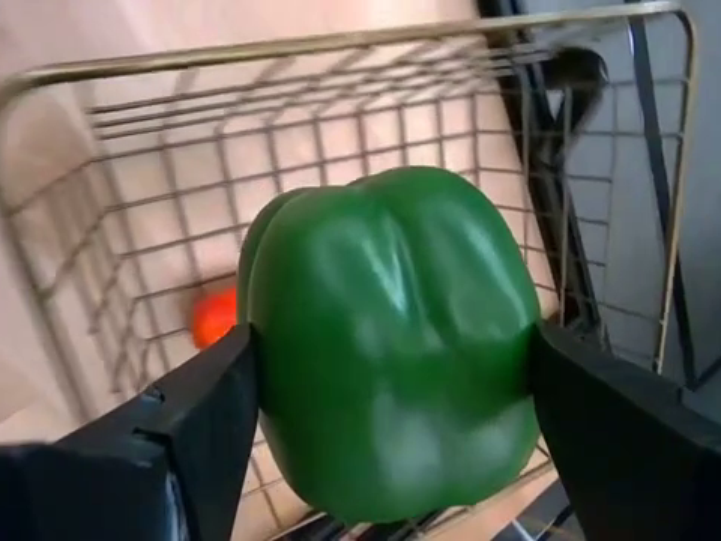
**Between pixel (564, 334) and the carrot at (214, 314), which is nearer the lens?**
Pixel (564, 334).

**Between pixel (45, 418) and pixel (316, 278), which is nearer the lens?**
Pixel (316, 278).

**Between the green pepper at (388, 338) and pixel (197, 514), which is nearer the lens?**
Pixel (197, 514).

